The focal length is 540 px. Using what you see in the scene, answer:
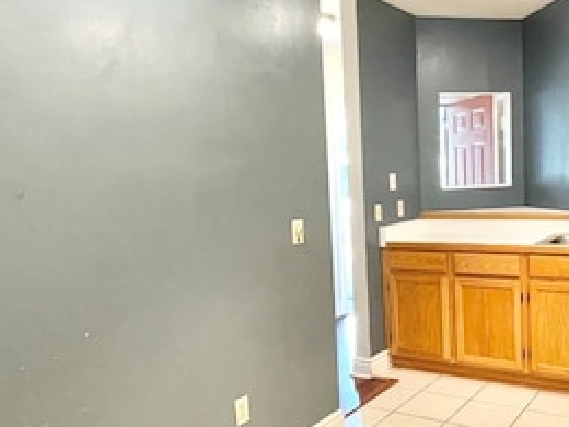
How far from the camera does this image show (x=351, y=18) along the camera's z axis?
3.46 metres

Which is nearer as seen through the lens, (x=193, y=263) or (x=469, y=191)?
(x=193, y=263)

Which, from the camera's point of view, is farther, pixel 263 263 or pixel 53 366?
pixel 263 263

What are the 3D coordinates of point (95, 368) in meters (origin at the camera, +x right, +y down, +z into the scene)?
(-0.57, 0.50, 1.96)

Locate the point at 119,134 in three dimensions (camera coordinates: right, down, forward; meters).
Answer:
(-0.51, -0.27, 2.01)

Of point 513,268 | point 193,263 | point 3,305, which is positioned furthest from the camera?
point 513,268

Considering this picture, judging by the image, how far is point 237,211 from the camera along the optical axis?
241 centimetres

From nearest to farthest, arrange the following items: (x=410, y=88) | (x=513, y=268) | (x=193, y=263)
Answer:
1. (x=193, y=263)
2. (x=513, y=268)
3. (x=410, y=88)

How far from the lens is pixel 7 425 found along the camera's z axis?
178cm

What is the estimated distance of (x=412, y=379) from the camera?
11.2 feet

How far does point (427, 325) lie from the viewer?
341 centimetres

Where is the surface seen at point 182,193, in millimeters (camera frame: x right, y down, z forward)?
(-344, -77, 2214)

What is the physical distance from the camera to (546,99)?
3581mm

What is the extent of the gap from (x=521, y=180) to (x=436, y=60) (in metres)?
1.13

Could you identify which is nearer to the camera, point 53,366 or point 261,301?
point 53,366

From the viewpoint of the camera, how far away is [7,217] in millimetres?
1786

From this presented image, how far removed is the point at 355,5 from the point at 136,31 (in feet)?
5.99

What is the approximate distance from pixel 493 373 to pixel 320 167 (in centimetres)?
167

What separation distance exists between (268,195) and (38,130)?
0.97 metres

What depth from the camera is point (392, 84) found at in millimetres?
3685

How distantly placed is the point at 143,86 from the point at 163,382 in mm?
1054

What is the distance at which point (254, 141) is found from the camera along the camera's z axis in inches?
97.4

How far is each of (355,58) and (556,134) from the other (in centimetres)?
150
